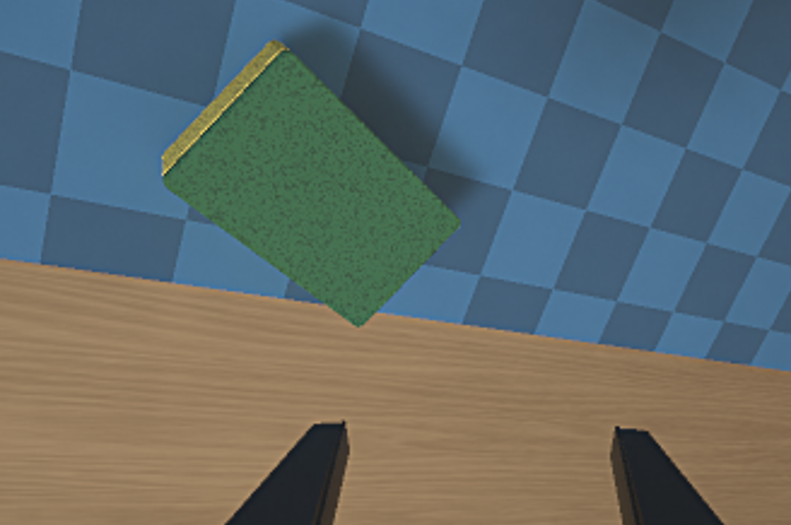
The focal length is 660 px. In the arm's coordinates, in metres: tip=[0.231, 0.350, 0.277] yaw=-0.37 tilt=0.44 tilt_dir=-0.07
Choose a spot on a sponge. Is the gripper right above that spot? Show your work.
Sponge: pixel (307, 186)
Spot straight below the gripper: (294, 154)
Error right in the picture ≈ 0.004 m
Error up in the picture ≈ -0.013 m
Picture right, in the arm's axes = (cos(yaw), sin(yaw)) = (cos(-0.37), sin(-0.37)) = (0.932, -0.362)
Picture up, in the arm's axes = (-sin(yaw), cos(yaw)) = (0.362, 0.932)
Move = error right × picture right + error up × picture up = 0.004 × (0.932, -0.362) + (-0.013) × (0.362, 0.932) = (-0.001, -0.014) m
Target = tip + move = (0.231, 0.350) + (-0.001, -0.014) = (0.230, 0.336) m
Distance to move = √((-0.001)² + (-0.014)²) = 0.014 m
Lined up (within 0.02 m)? 0.014 < 0.02, so yes
